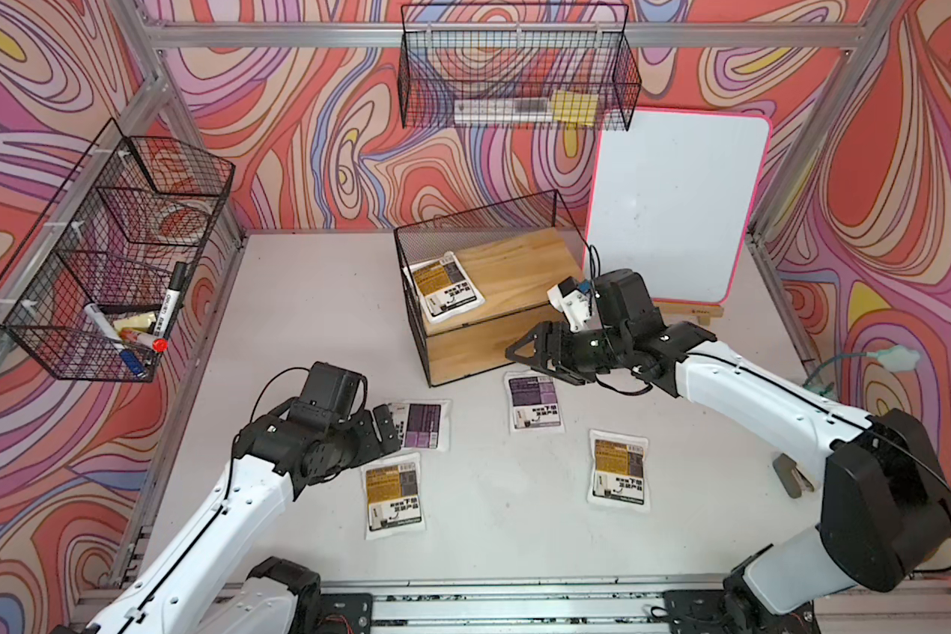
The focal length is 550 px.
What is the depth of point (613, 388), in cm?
71.9
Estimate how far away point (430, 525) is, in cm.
83.4
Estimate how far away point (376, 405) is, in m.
0.769
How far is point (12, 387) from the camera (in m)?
0.673
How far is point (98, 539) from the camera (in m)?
0.812
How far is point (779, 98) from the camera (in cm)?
102.7
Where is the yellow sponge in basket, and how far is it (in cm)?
(586, 106), 92.6 cm
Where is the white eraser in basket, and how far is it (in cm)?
(519, 108), 84.1 cm
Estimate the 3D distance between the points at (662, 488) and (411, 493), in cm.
39.3
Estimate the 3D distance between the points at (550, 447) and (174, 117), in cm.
89.8
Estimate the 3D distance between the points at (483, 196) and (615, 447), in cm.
58.8
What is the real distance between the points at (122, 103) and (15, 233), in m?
0.318
